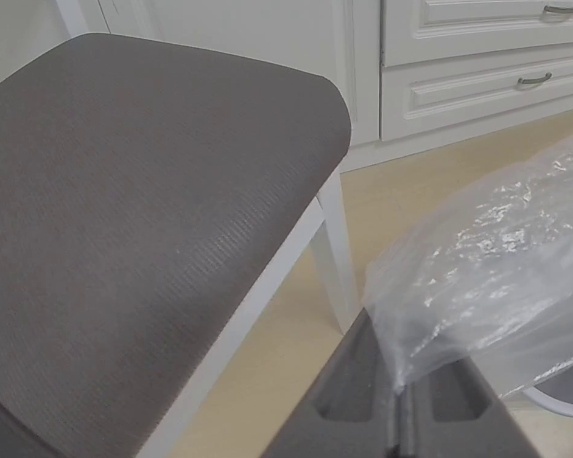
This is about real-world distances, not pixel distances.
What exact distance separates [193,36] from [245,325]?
1.300 feet

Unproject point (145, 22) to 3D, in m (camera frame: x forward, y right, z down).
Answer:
(0.375, -0.213, -0.259)

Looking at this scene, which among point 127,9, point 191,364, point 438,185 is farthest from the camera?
point 438,185

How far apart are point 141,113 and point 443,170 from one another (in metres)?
0.632

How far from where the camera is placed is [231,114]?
0.154m

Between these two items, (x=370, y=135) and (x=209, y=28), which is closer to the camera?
(x=209, y=28)

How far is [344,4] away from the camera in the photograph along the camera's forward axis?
373mm

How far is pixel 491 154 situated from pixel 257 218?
2.353 feet

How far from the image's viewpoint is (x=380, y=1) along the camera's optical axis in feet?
1.210

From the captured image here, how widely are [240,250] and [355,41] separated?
0.441 m

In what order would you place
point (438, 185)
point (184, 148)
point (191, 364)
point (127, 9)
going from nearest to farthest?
point (191, 364) → point (184, 148) → point (127, 9) → point (438, 185)

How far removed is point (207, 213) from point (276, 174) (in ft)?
0.099

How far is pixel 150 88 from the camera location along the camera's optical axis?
0.187 meters

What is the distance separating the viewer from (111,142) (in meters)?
0.159

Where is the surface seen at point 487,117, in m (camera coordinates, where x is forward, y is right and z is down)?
(0.605, 0.467, -0.251)

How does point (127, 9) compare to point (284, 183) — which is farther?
point (127, 9)

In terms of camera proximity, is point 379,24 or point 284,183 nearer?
point 284,183

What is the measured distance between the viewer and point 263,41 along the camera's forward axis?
415 mm

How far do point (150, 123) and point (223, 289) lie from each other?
100 mm

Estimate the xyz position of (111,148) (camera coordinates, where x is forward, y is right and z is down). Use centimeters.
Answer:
(15.6, -9.0, -3.5)

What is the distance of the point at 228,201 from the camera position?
0.117 m

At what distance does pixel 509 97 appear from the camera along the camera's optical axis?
0.548 metres

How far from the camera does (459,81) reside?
503 mm
